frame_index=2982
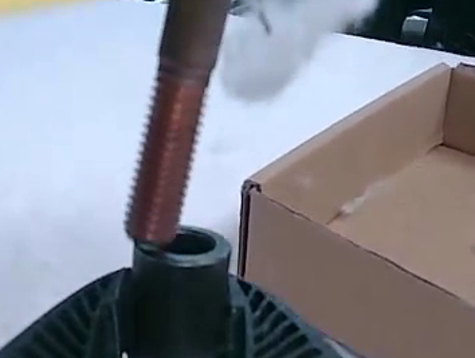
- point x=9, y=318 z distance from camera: 204 mm
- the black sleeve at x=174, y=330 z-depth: 117 mm
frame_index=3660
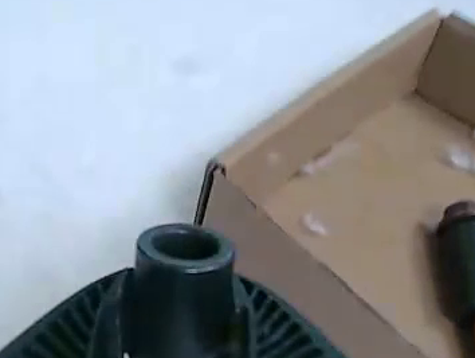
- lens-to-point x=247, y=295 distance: 124 mm
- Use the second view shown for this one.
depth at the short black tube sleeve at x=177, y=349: 120 mm
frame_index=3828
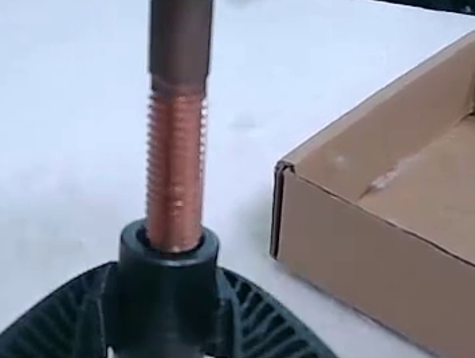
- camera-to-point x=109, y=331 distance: 119 mm
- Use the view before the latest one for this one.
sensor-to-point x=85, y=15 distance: 312 mm
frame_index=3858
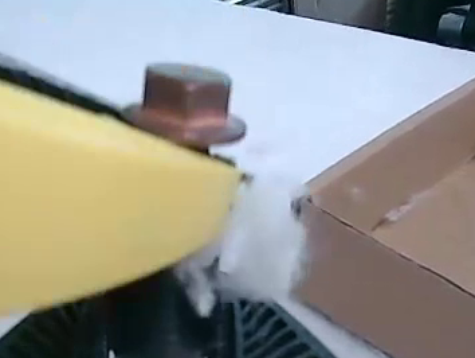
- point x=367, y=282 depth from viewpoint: 189 mm
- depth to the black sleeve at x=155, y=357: 115 mm
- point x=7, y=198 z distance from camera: 63 mm
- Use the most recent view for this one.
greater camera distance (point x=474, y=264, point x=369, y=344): point x=474, y=264
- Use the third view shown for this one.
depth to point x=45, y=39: 428 mm
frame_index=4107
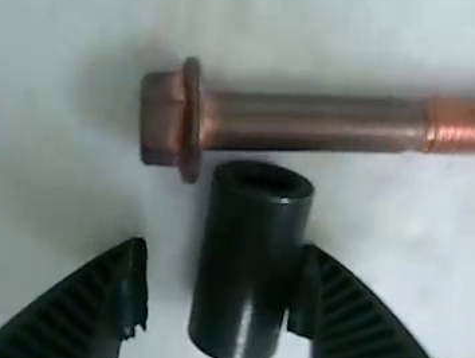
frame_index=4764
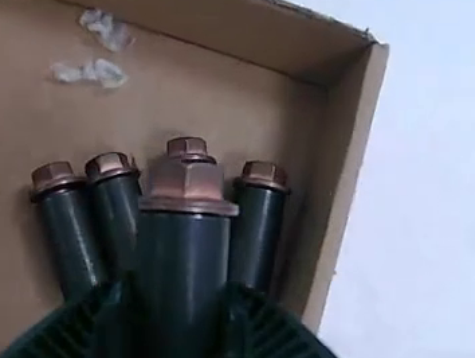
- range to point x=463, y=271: 227 mm
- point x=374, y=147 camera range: 238 mm
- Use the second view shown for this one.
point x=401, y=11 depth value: 363 mm
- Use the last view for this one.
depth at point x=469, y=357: 219 mm
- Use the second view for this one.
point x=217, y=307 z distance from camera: 120 mm
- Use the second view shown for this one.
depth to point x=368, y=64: 244 mm
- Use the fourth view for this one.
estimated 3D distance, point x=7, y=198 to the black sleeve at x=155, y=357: 62 mm
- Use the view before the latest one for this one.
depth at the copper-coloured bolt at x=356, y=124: 110 mm
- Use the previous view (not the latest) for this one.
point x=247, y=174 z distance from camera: 115 mm
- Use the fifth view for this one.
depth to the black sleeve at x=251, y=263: 112 mm
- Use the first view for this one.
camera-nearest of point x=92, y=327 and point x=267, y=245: point x=92, y=327
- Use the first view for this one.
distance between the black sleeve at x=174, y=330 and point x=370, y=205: 162 mm
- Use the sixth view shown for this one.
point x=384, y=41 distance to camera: 251 mm
